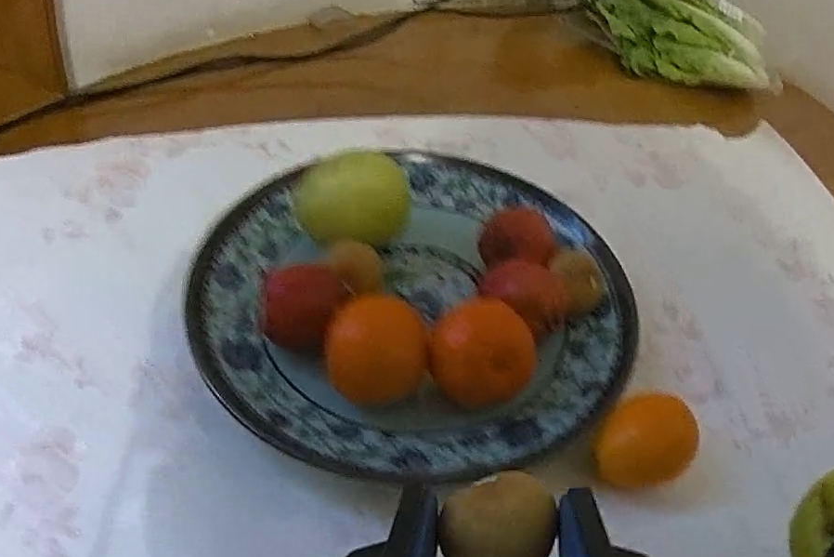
Camera-wise, the red fruit at (301, 298) or the brown kiwi-like fruit at (497, 528), which is closer?
Options: the brown kiwi-like fruit | the red fruit
Answer:
the brown kiwi-like fruit
Estimate how far the red fruit at (301, 298) lies from the brown kiwi-like fruit at (497, 528) in the physical scene.
Options: 76 mm | 152 mm | 108 mm
Answer:
108 mm
66 mm: is the orange at (378, 336) wider than that?
Options: Yes | No
Answer:
No
